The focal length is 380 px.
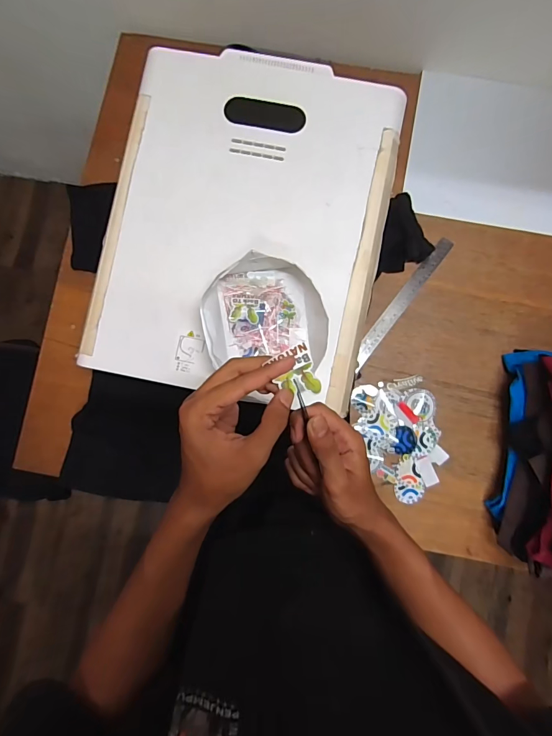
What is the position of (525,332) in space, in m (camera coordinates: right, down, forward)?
(0.458, -0.066, 0.698)

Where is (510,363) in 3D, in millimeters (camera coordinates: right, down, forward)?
(420, -7, 680)

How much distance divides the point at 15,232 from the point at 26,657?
1.689m

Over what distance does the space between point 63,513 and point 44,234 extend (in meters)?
1.162

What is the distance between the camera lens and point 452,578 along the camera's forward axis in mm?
1456

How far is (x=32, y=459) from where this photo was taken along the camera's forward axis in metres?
0.701

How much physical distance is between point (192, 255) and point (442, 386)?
49.7cm

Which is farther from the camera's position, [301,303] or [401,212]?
[401,212]

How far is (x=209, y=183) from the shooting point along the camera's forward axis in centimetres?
57.4

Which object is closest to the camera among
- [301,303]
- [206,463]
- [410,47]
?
[206,463]

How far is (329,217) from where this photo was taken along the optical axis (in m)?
0.560

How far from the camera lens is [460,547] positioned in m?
0.685

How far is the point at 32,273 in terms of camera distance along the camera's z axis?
5.172 feet

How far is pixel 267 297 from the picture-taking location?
541mm

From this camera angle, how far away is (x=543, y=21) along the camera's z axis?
73.5 centimetres

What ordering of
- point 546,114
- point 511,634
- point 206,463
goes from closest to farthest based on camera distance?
point 206,463 → point 546,114 → point 511,634

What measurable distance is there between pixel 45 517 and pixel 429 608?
5.131 ft

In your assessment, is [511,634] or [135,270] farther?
[511,634]

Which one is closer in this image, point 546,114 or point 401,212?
point 401,212

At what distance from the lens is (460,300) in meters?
0.711

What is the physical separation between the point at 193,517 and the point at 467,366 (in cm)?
59.0

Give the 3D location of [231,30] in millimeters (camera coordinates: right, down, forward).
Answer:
(-108, -816, 920)

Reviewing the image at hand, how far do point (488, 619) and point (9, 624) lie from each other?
1.820 m
